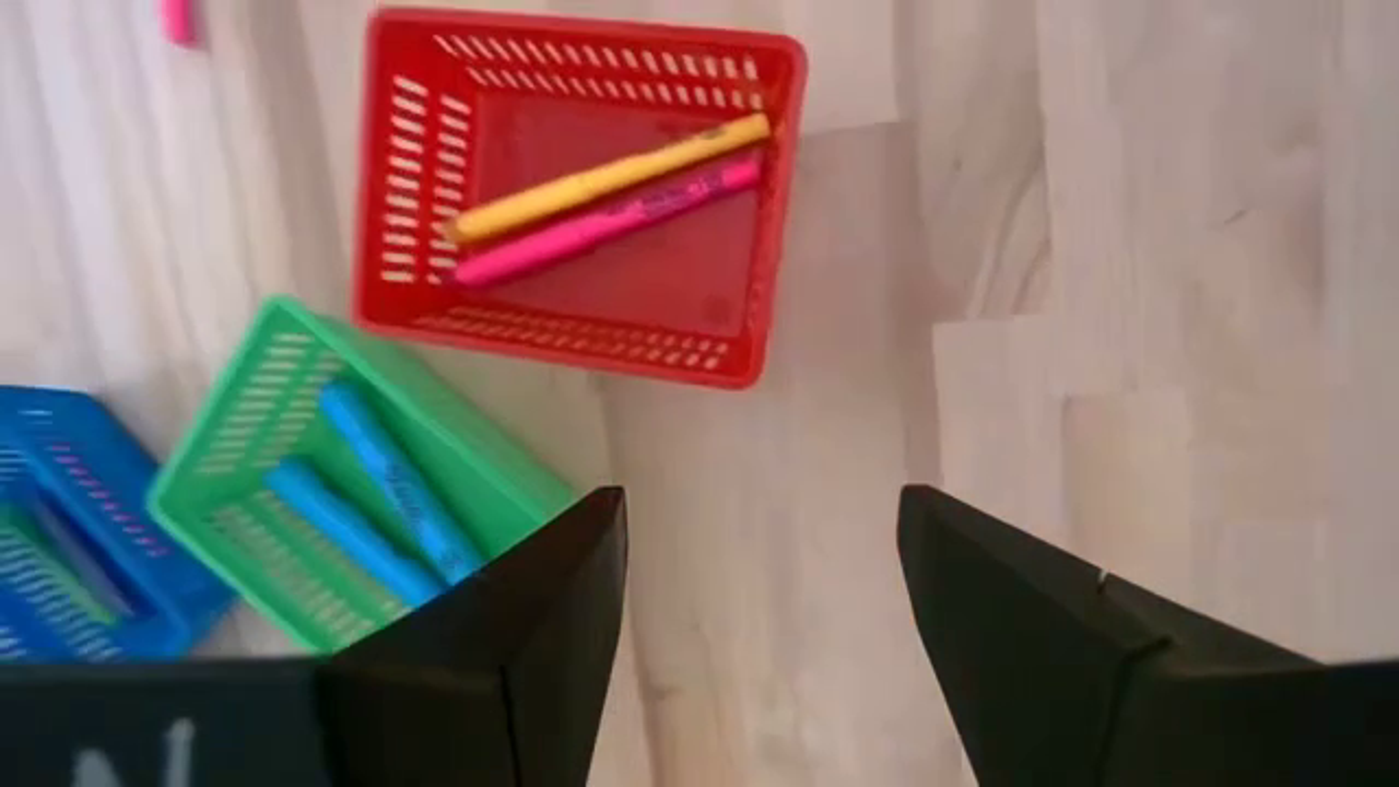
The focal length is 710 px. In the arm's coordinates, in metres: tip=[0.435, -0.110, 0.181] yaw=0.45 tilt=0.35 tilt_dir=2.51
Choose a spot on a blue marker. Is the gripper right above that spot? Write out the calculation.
Blue marker: at (444, 545)
Where the gripper would land: (806, 426)
Gap right in the picture ≈ -0.156 m
Gap up in the picture ≈ -0.054 m
Picture right, in the arm's axes = (cos(yaw), sin(yaw)) = (cos(0.45), sin(0.45)) = (0.900, 0.435)
Picture up, in the arm's axes = (-sin(yaw), cos(yaw)) = (-0.435, 0.900)
Move = gap right * picture right + gap up * picture up = -0.156 * (0.900, 0.435) + (-0.054) * (-0.435, 0.900) = (-0.117, -0.116) m
Target = tip + move = (0.435, -0.110) + (-0.117, -0.116) = (0.318, -0.226) m
Length of the move = sqrt((-0.117)^2 + (-0.116)^2) = 0.165 m
Lined up (within 0.02 m)? 0.165 >= 0.02, so no
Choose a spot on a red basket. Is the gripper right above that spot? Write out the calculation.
Red basket: at (512, 99)
Where the gripper would land: (806, 426)
Gap right in the picture ≈ -0.121 m
Gap up in the picture ≈ 0.135 m
Picture right, in the arm's axes = (cos(yaw), sin(yaw)) = (cos(0.45), sin(0.45)) = (0.900, 0.435)
Picture up, in the arm's axes = (-sin(yaw), cos(yaw)) = (-0.435, 0.900)
Move = gap right * picture right + gap up * picture up = -0.121 * (0.900, 0.435) + 0.135 * (-0.435, 0.900) = (-0.168, 0.069) m
Target = tip + move = (0.435, -0.110) + (-0.168, 0.069) = (0.267, -0.041) m
Length of the move = sqrt((-0.168)^2 + 0.069^2) = 0.182 m
Lined up (within 0.02 m)? 0.182 >= 0.02, so no
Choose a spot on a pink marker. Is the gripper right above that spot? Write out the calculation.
Pink marker: at (571, 237)
Where the gripper would land: (806, 426)
Gap right in the picture ≈ -0.093 m
Gap up in the picture ≈ 0.076 m
Picture right, in the arm's axes = (cos(yaw), sin(yaw)) = (cos(0.45), sin(0.45)) = (0.900, 0.435)
Picture up, in the arm's axes = (-sin(yaw), cos(yaw)) = (-0.435, 0.900)
Move = gap right * picture right + gap up * picture up = -0.093 * (0.900, 0.435) + 0.076 * (-0.435, 0.900) = (-0.117, 0.028) m
Target = tip + move = (0.435, -0.110) + (-0.117, 0.028) = (0.318, -0.082) m
Length of the move = sqrt((-0.117)^2 + 0.028^2) = 0.120 m
Lined up (within 0.02 m)? 0.120 >= 0.02, so no
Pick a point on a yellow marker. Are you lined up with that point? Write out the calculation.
Yellow marker: at (575, 189)
Where the gripper would land: (806, 426)
Gap right in the picture ≈ -0.090 m
Gap up in the picture ≈ 0.094 m
Picture right, in the arm's axes = (cos(yaw), sin(yaw)) = (cos(0.45), sin(0.45)) = (0.900, 0.435)
Picture up, in the arm's axes = (-sin(yaw), cos(yaw)) = (-0.435, 0.900)
Move = gap right * picture right + gap up * picture up = -0.090 * (0.900, 0.435) + 0.094 * (-0.435, 0.900) = (-0.122, 0.045) m
Target = tip + move = (0.435, -0.110) + (-0.122, 0.045) = (0.313, -0.065) m
Length of the move = sqrt((-0.122)^2 + 0.045^2) = 0.130 m
Lined up (within 0.02 m)? 0.130 >= 0.02, so no
